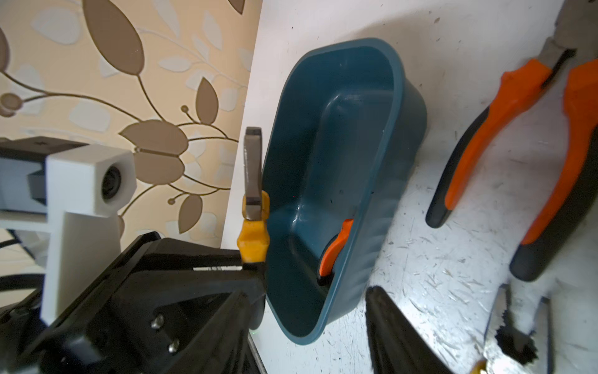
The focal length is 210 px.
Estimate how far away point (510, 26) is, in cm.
13.7
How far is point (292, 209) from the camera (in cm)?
30.6
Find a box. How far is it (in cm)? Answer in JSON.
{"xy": [356, 129], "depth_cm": 22.6}
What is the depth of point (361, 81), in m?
0.22
